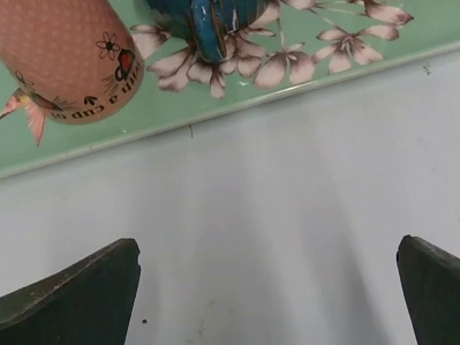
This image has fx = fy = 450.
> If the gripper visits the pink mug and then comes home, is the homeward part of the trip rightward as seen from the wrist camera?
Yes
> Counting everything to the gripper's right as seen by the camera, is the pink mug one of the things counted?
No
